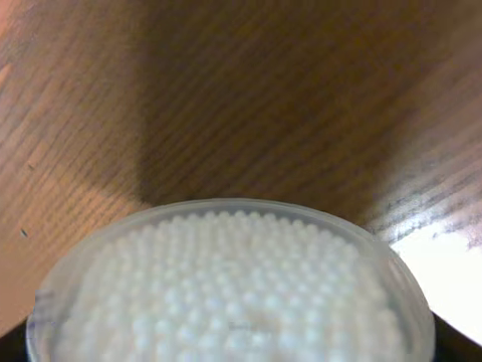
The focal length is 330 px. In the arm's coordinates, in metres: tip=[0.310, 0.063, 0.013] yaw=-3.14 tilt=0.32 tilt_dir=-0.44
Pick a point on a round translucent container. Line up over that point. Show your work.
Round translucent container: pixel (291, 211)
Spot straight below the gripper: (245, 255)
Offset right in the image ~ 0.015 m
Offset up in the image ~ 0.021 m
Image right, in the arm's axes = (cos(yaw), sin(yaw)) = (cos(-3.14), sin(-3.14)) = (-1.000, -0.002)
Image up, in the arm's axes = (-sin(yaw), cos(yaw)) = (0.002, -1.000)
Move = offset right * image right + offset up * image up = 0.015 * (-1.000, -0.002) + 0.021 * (0.002, -1.000) = (-0.015, -0.021) m
New position = tip + move = (0.310, 0.063) + (-0.015, -0.021) = (0.295, 0.042) m
Length of the move = sqrt((-0.015)**2 + (-0.021)**2) = 0.026 m
Already lined up (within 0.02 m)? 0.026 >= 0.02, so no
